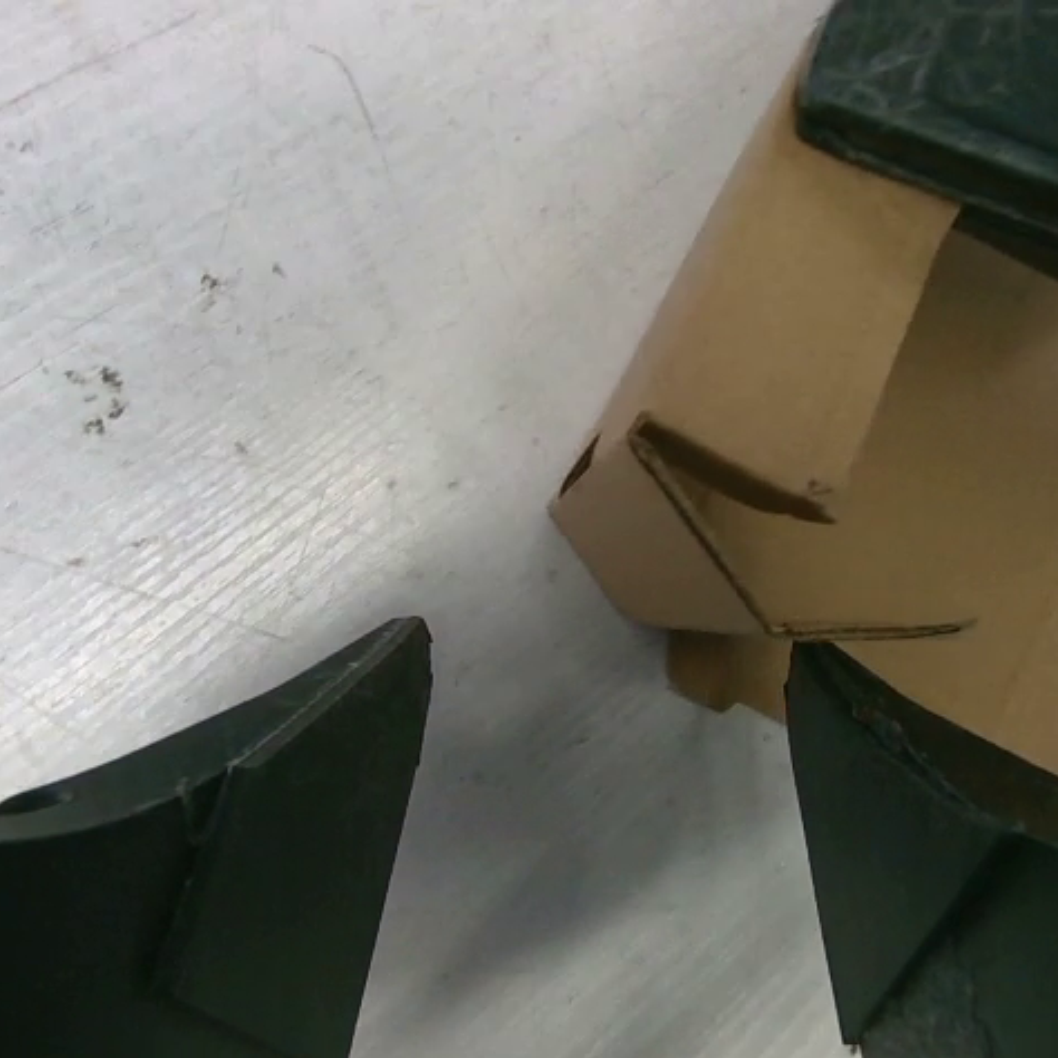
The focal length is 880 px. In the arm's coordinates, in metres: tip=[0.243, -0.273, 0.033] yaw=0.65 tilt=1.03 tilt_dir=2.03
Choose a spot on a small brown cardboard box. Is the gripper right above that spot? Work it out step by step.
Small brown cardboard box: pixel (922, 489)
Going straight down, the gripper lands at: (580, 646)
Error right in the picture: about 0.072 m
Error up in the picture: about 0.033 m
Picture right, in the arm's axes = (cos(yaw), sin(yaw)) = (cos(0.65), sin(0.65)) = (0.796, 0.605)
Picture up, in the arm's axes = (-sin(yaw), cos(yaw)) = (-0.605, 0.796)
Move = error right * picture right + error up * picture up = 0.072 * (0.796, 0.605) + 0.033 * (-0.605, 0.796) = (0.037, 0.070) m
Target = tip + move = (0.243, -0.273) + (0.037, 0.070) = (0.280, -0.203) m
Length of the move = sqrt(0.037^2 + 0.070^2) = 0.079 m
Lined up (within 0.02 m)? 0.079 >= 0.02, so no
